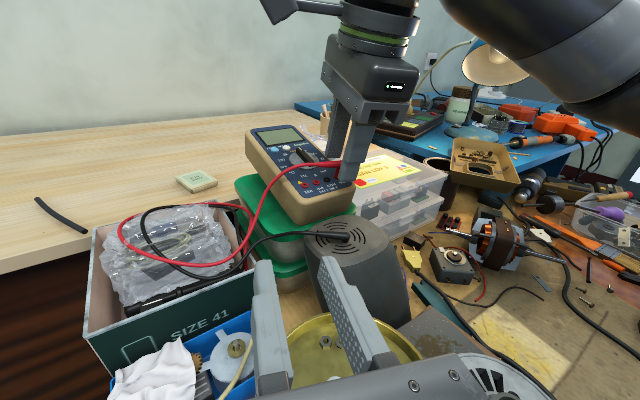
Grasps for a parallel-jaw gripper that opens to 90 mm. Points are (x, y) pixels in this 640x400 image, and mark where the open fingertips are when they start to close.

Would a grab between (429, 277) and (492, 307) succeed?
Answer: No

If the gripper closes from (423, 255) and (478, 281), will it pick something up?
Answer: Yes

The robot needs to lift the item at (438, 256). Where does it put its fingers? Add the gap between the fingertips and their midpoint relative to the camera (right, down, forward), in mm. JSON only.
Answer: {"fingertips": [[422, 257], [478, 279]], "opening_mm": 84, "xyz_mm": [206, 109, 418]}

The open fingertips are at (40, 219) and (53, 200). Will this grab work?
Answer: No

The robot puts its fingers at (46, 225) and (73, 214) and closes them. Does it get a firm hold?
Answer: Yes

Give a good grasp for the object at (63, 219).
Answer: [[43, 221], [68, 212]]

